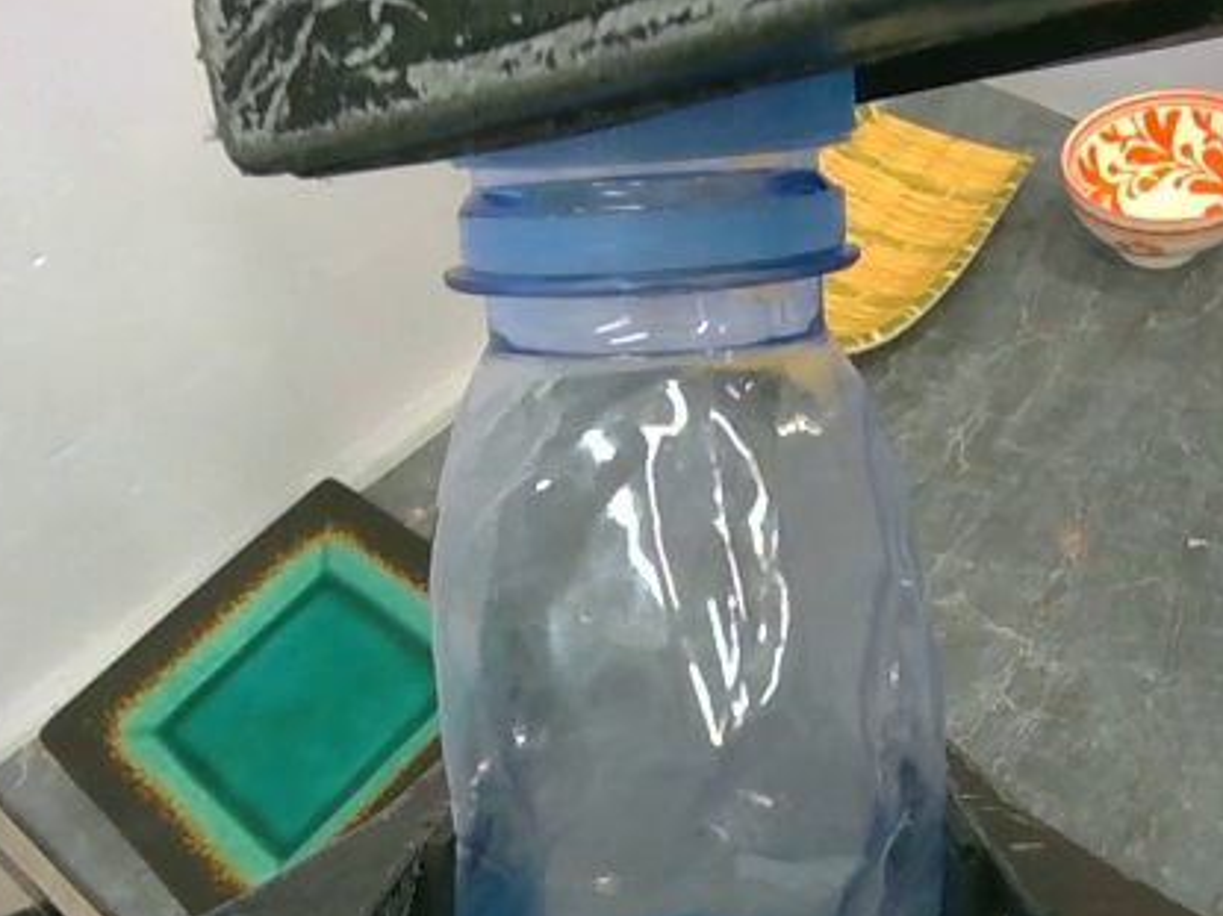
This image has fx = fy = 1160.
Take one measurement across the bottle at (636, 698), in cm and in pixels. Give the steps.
True size ~ 4.4 cm
Edge pixels: (444, 705), (939, 688)
Size in the image = sqrt((939 - 444)**2 + (705 - 688)**2) = 495 px
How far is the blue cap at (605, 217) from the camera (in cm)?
8.9
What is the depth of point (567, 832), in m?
0.095
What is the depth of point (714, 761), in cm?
9.3
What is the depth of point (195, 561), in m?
0.672
